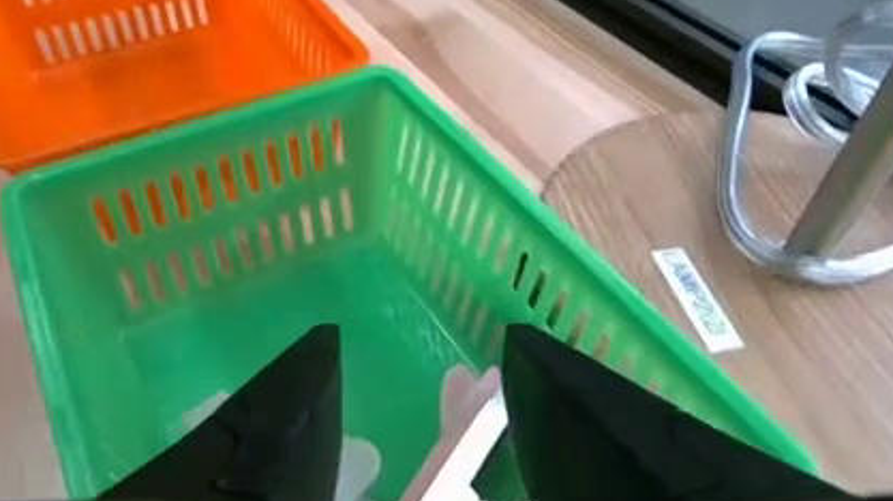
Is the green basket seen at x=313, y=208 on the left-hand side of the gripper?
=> Yes.
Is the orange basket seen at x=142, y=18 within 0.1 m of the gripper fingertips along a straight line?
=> No.
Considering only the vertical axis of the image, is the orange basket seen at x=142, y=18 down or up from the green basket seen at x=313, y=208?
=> Up.
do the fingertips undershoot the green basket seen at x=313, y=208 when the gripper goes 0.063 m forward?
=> Yes.
